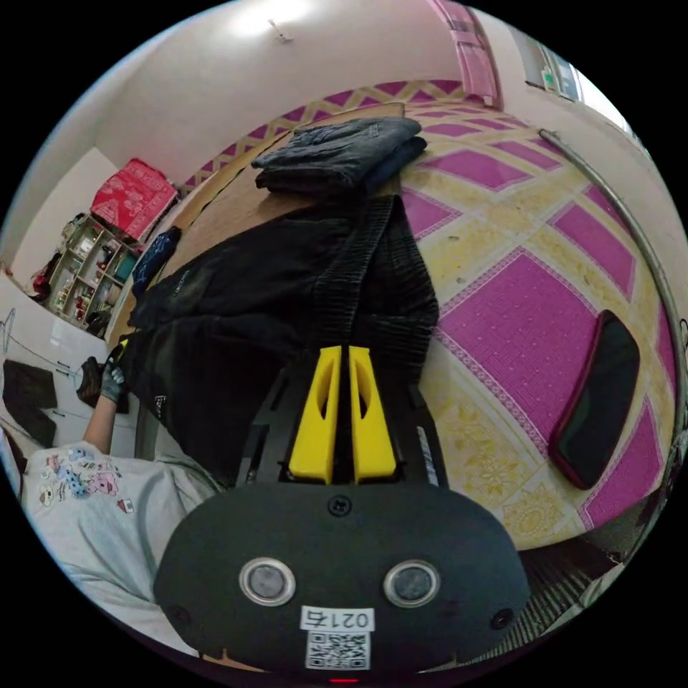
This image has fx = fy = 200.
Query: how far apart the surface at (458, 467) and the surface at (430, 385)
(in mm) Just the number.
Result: 83
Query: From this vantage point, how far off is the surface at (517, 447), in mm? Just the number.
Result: 136
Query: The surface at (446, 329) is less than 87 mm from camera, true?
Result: No
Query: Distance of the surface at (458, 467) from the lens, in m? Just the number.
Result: 0.150
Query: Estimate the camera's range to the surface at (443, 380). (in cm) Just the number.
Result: 18.2
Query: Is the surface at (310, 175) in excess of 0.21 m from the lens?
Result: Yes
